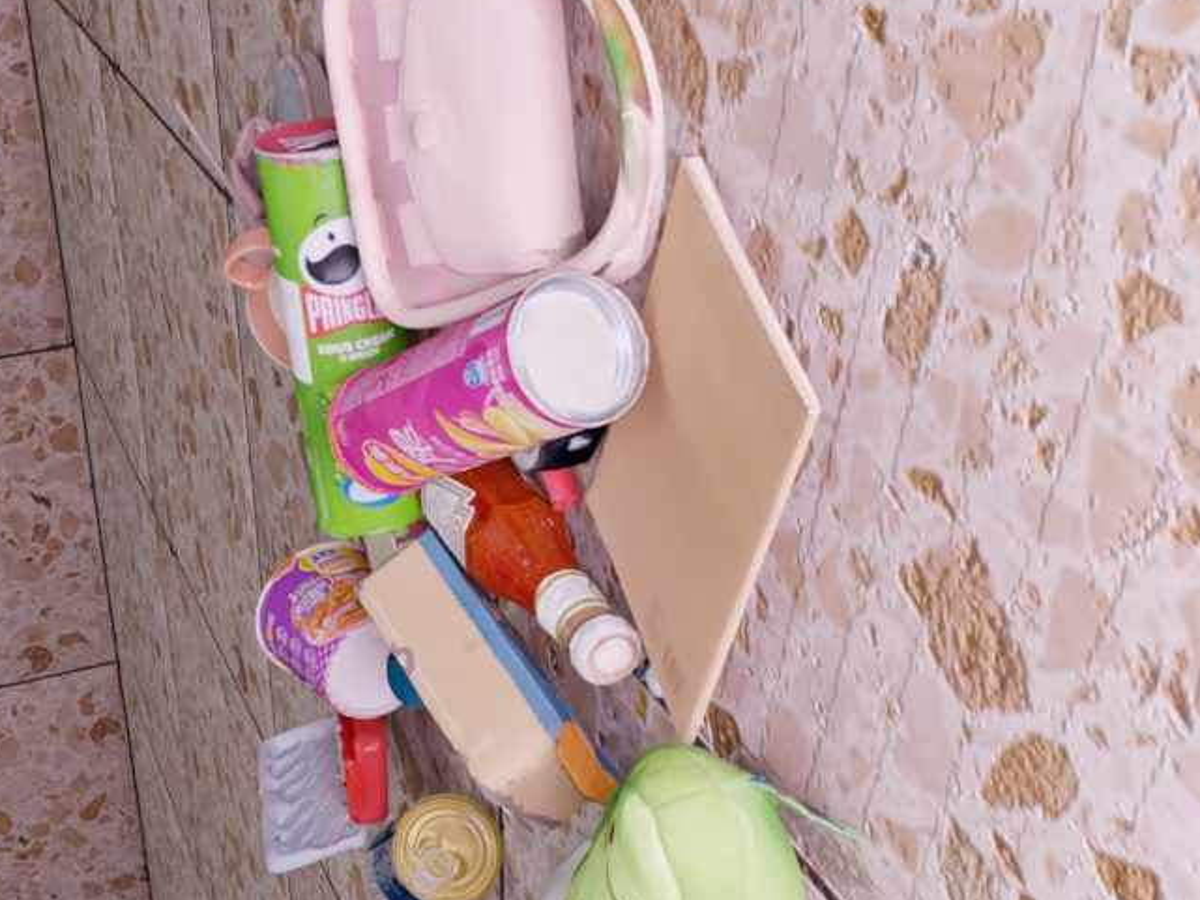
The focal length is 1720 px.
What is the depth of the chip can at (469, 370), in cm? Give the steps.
Opposite edges: (329, 439), (645, 330)
Real size across the line of sight ~ 16.1 cm
Size in pixels = sqrt((645 - 329)**2 + (439 - 330)**2) = 334 px
Depth = focal length * real size / size in pixels = 1720 * 16.1 / 334 = 82.9 cm
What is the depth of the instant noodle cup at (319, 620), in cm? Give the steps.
Opposite edges: (317, 543), (359, 719)
Real size across the line of sight ~ 13.1 cm
Size in pixels = sqrt((359 - 317)**2 + (719 - 543)**2) = 181 px
Depth = focal length * real size / size in pixels = 1720 * 13.1 / 181 = 124.5 cm
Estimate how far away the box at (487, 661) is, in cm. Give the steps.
Opposite edges: (390, 558), (571, 818)
Real size across the line of sight ~ 17.3 cm
Size in pixels = sqrt((571 - 390)**2 + (818 - 558)**2) = 317 px
Depth = focal length * real size / size in pixels = 1720 * 17.3 / 317 = 93.9 cm
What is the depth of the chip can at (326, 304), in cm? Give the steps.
Opposite edges: (307, 119), (382, 534)
Real size across the line of sight ~ 23.8 cm
Size in pixels = sqrt((382 - 307)**2 + (534 - 119)**2) = 422 px
Depth = focal length * real size / size in pixels = 1720 * 23.8 / 422 = 97.0 cm
